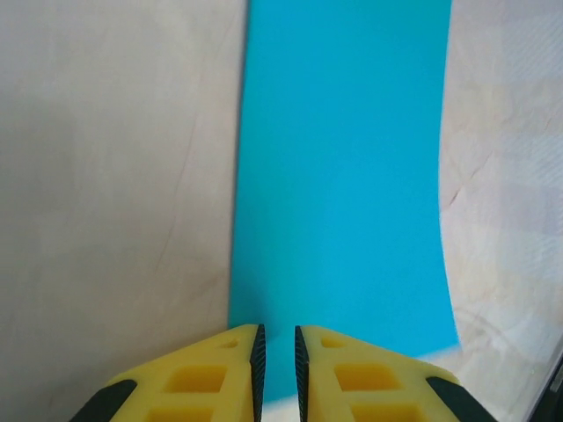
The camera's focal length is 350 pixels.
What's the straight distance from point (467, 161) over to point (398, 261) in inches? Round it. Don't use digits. Three inches.
